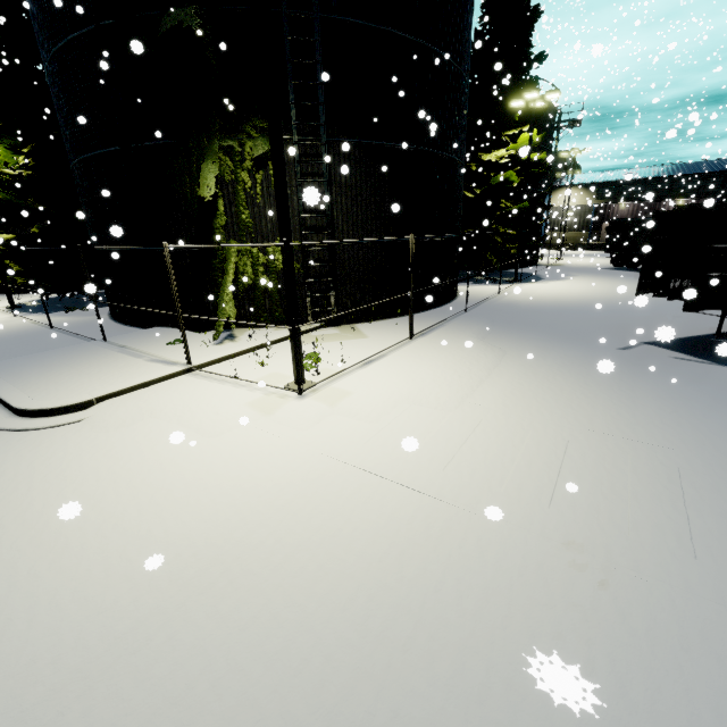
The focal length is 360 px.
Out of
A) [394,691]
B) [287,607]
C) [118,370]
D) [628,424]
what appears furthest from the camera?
[118,370]

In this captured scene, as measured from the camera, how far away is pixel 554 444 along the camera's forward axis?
588cm

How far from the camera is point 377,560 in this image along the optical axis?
3906 millimetres

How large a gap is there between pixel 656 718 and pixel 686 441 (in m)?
4.70

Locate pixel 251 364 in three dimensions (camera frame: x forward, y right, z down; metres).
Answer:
(9.76, -3.00, 0.02)

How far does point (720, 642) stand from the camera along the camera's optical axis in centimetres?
305

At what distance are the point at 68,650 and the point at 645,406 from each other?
29.8ft

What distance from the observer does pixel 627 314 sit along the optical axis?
14.4 meters

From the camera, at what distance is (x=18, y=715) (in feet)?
8.91

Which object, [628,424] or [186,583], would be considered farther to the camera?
[628,424]

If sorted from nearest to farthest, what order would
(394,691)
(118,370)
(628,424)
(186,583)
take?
(394,691) < (186,583) < (628,424) < (118,370)

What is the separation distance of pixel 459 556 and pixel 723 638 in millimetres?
2189

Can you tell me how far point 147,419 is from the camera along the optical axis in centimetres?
716

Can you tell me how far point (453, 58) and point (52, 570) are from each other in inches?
714

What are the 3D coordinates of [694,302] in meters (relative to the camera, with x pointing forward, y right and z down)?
(9.41, 8.58, -1.57)

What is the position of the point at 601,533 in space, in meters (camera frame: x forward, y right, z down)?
(4.16, 2.73, 1.95)

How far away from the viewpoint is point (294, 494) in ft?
16.2

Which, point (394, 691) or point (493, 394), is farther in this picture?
point (493, 394)

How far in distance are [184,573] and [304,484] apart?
1753mm

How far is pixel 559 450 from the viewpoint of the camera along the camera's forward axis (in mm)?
5730

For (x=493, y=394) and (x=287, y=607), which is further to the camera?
(x=493, y=394)

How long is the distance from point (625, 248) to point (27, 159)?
126 feet

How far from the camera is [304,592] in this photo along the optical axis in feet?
11.7
